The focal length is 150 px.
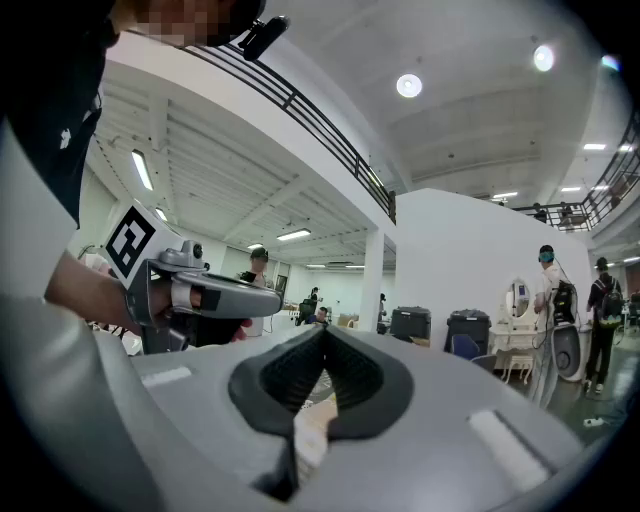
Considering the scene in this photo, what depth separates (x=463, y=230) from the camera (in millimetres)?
2330

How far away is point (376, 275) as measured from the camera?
7.995ft

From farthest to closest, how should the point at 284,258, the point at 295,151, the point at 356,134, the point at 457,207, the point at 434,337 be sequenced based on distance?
the point at 284,258 > the point at 356,134 > the point at 457,207 > the point at 434,337 > the point at 295,151

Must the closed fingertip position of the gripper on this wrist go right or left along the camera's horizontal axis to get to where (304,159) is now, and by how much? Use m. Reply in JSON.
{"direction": "left", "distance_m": 0.209}

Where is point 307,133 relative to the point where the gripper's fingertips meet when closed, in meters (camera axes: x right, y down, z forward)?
(-0.193, -1.419, 1.380)

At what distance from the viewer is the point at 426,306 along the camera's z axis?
2.423 metres

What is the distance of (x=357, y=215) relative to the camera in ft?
7.689

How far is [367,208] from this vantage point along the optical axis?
7.616 ft

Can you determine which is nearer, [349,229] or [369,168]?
[369,168]

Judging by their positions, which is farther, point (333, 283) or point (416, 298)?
point (333, 283)

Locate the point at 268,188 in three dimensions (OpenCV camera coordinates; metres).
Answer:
(-0.928, -1.030, 2.298)

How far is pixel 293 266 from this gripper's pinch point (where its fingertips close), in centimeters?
657.8

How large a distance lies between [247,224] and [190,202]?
1.544 meters

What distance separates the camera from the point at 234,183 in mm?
2185

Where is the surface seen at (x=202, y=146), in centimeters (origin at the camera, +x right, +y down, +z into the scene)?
(-159.1, -136.0, 140.0)

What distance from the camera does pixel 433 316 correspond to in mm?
2272

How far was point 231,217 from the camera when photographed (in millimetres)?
3440

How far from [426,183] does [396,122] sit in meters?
3.250

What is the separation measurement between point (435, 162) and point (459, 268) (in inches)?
195.47

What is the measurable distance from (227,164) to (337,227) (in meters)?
2.500

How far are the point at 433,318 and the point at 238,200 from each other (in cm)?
436.0

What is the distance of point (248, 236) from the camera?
476.7 cm

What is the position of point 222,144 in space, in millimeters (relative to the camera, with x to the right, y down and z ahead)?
(-1271, -1324, 1428)

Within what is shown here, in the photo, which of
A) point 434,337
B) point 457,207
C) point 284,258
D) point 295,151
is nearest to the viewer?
point 295,151

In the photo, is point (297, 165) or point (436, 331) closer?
point (297, 165)

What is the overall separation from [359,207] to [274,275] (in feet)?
16.534

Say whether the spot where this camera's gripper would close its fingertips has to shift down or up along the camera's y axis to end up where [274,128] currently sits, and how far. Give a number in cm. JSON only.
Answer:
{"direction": "up", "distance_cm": 125.7}
